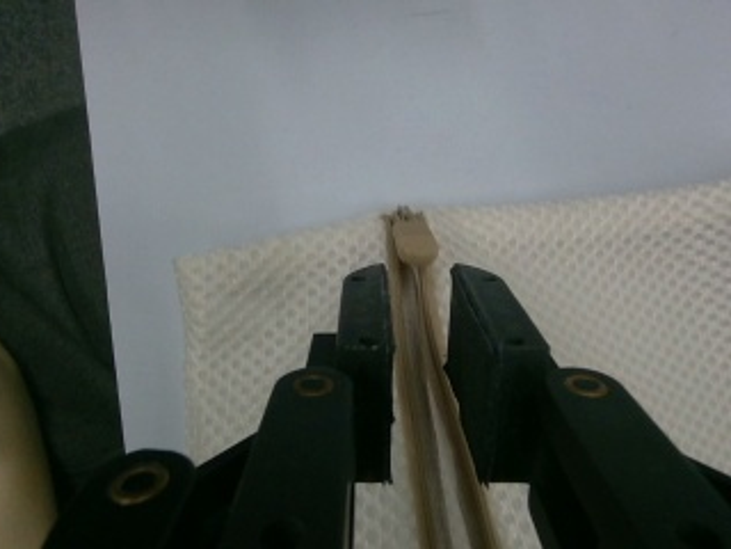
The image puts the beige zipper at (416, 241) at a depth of 135 mm.
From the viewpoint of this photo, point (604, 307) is 147 mm away.
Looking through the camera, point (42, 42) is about 805 mm away.
